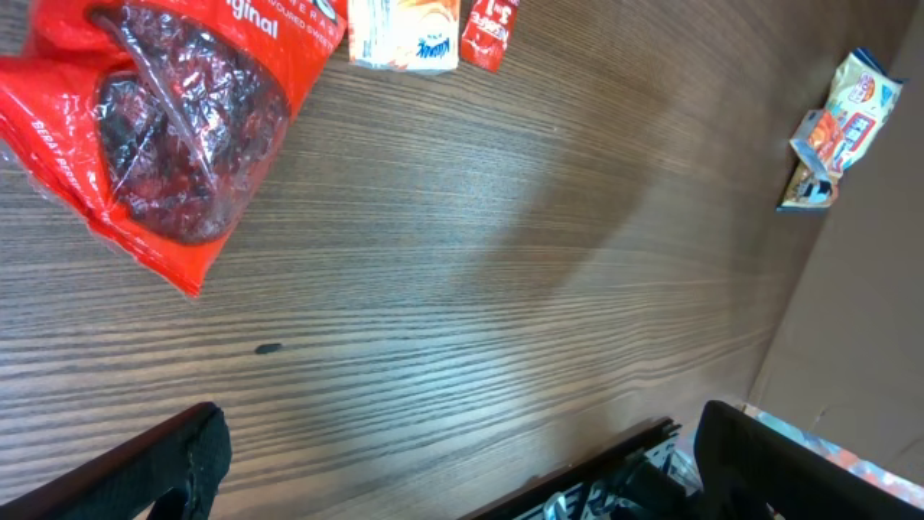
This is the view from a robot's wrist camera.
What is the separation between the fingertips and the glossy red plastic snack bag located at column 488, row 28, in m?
0.232 m

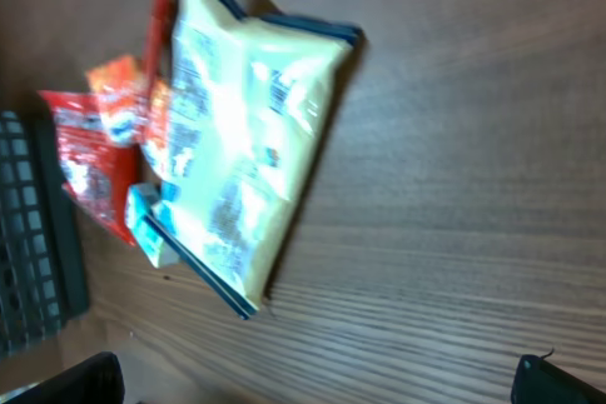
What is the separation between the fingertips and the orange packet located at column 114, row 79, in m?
0.376 m

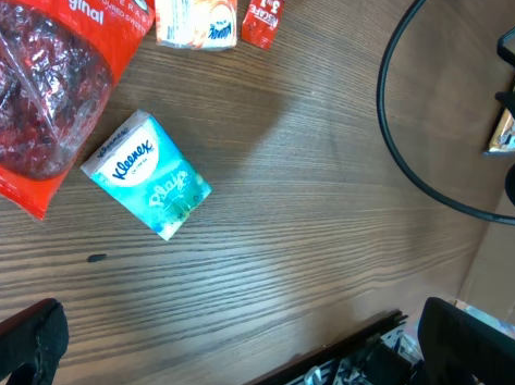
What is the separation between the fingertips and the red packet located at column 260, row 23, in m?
0.230 m

